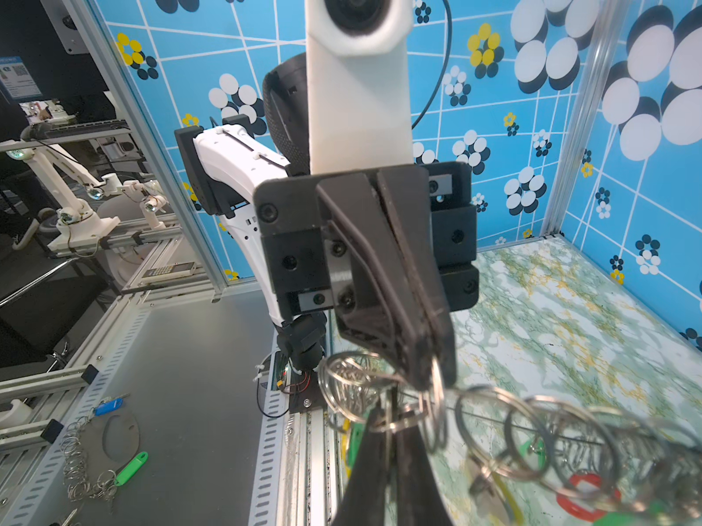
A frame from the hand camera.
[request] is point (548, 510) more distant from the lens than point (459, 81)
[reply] no
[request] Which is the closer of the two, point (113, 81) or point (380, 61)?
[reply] point (380, 61)
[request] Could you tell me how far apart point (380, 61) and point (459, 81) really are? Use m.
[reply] 0.663 metres
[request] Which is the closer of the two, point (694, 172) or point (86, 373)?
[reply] point (694, 172)
